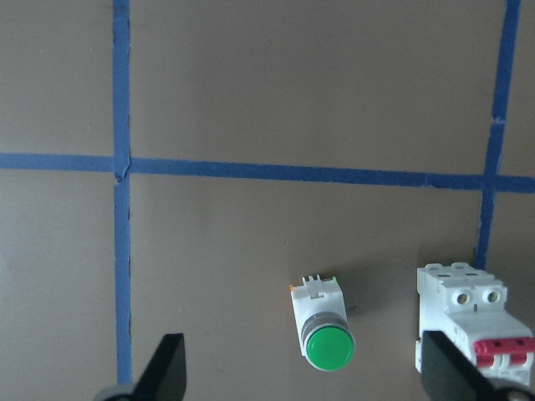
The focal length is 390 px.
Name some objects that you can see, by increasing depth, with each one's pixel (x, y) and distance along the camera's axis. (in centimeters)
- white circuit breaker: [326, 340]; 19.8 cm
- green push button: [329, 348]; 19.9 cm
- white circuit breaker: [461, 301]; 21.9 cm

